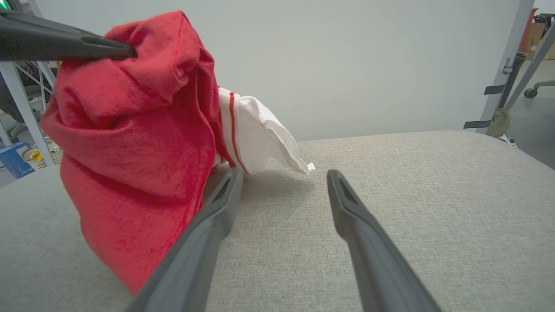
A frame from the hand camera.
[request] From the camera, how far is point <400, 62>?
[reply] 47.7 centimetres
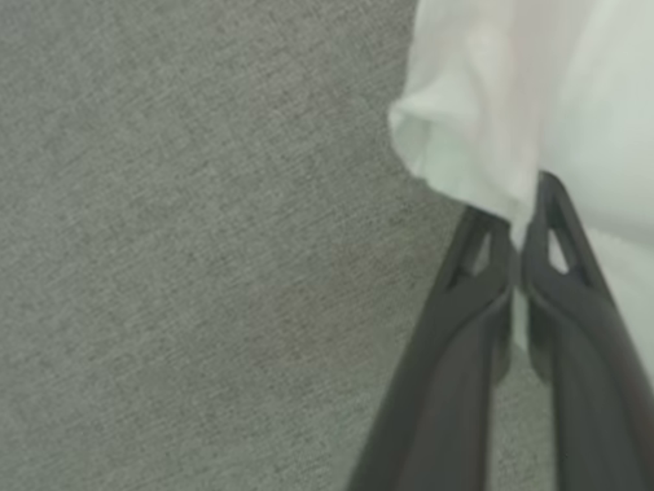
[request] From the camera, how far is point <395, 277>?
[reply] 15.4 centimetres
